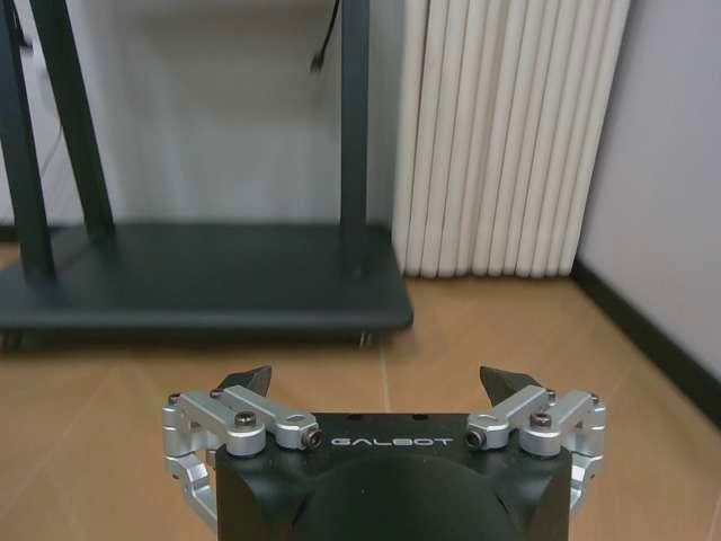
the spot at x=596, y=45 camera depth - 750 mm
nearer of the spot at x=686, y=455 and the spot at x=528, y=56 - the spot at x=686, y=455
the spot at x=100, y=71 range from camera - 909 mm
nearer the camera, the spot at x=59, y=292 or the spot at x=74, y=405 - the spot at x=74, y=405
